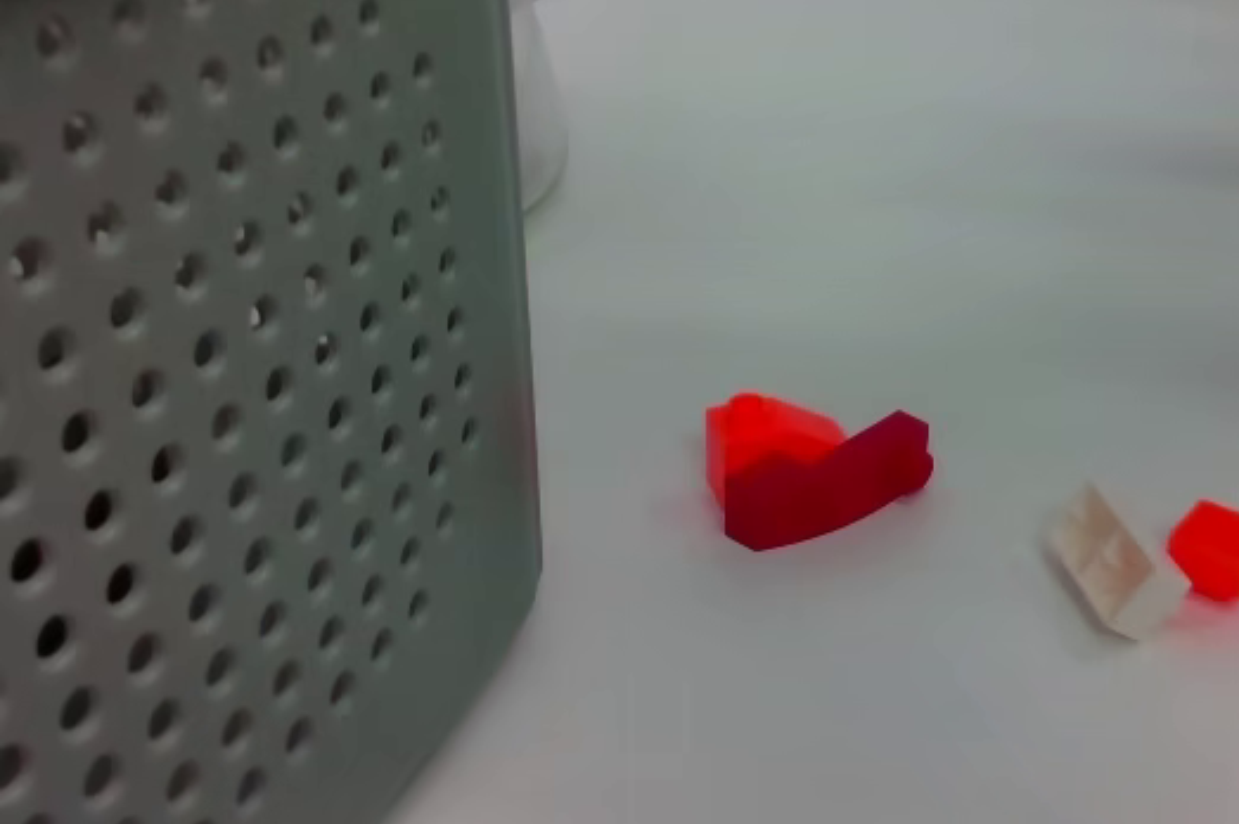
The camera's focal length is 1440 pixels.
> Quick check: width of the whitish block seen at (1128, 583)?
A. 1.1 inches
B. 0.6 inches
B.
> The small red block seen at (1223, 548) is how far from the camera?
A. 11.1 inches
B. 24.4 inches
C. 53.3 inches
A.
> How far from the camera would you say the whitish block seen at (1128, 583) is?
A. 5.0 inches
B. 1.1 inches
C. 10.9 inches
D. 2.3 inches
C.
